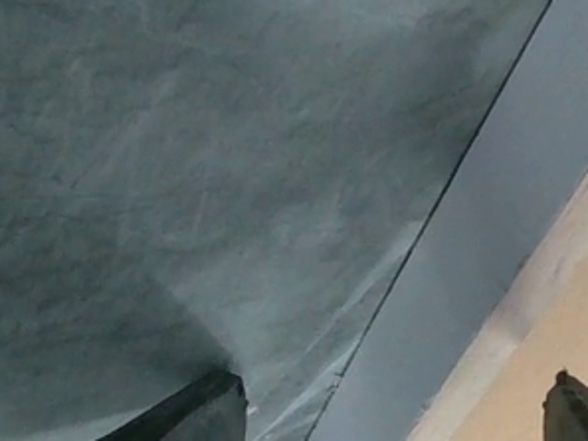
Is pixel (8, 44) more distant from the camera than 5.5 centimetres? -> yes
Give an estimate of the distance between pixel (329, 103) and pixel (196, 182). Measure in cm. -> roughly 2 centimetres
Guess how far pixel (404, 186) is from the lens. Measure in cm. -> roughly 13 centimetres
